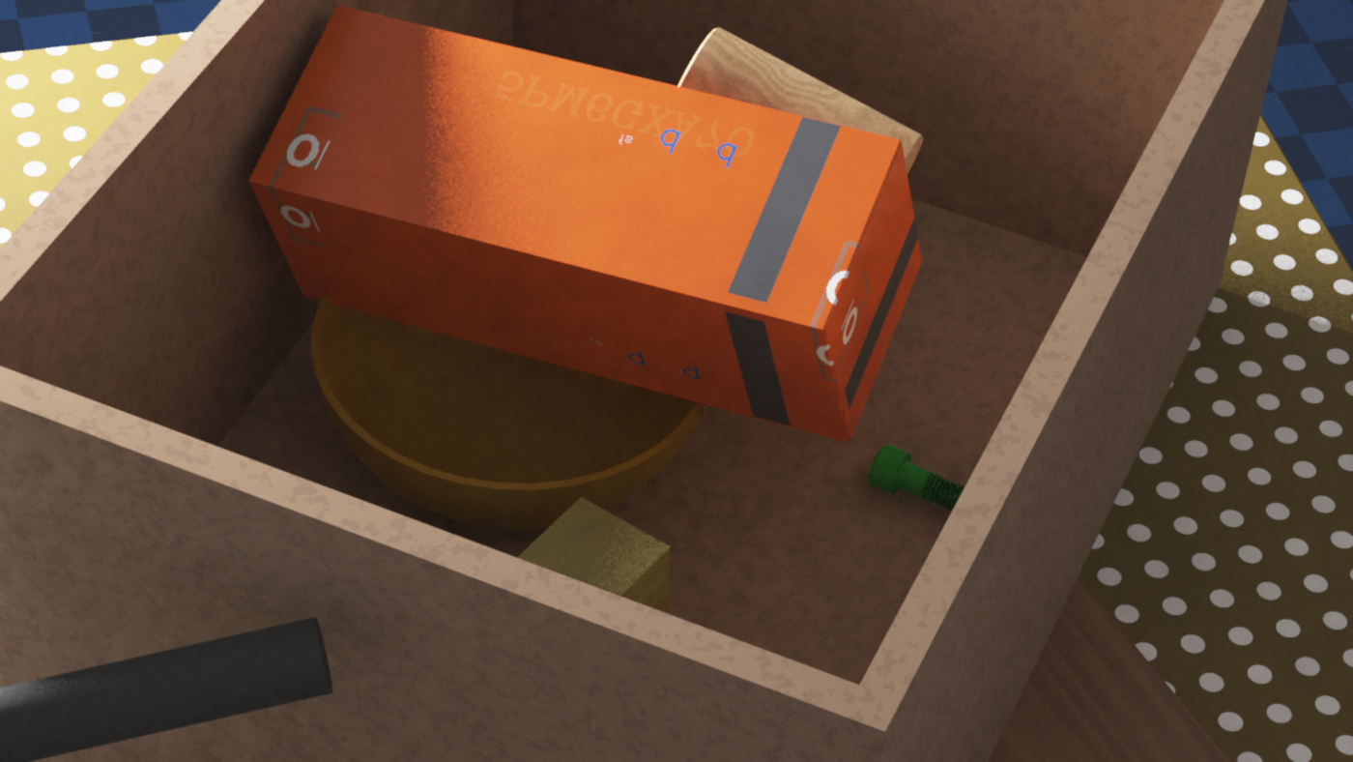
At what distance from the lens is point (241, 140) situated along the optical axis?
1118 millimetres

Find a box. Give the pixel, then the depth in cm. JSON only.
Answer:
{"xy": [593, 219], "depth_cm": 108.2}

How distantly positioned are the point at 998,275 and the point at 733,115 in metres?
0.214

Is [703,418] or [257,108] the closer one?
[257,108]

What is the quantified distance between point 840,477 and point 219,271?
22.7 centimetres

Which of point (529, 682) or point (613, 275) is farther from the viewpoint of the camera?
point (613, 275)

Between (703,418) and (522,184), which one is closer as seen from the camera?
(522,184)

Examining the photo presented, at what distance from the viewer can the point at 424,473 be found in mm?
1111

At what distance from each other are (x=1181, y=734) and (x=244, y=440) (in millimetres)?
336

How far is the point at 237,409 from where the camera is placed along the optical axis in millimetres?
1194

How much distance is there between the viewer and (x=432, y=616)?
94.5cm

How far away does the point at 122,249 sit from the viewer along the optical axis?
1.059 meters

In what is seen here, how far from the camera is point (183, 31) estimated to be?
2.554 metres

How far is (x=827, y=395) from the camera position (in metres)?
1.089

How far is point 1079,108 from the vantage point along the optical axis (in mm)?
1244

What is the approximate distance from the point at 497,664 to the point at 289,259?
0.817 ft

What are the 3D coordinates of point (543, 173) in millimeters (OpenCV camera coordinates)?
(-42, -66, 1094)

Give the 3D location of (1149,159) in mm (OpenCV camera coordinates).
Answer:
(147, -69, 1071)
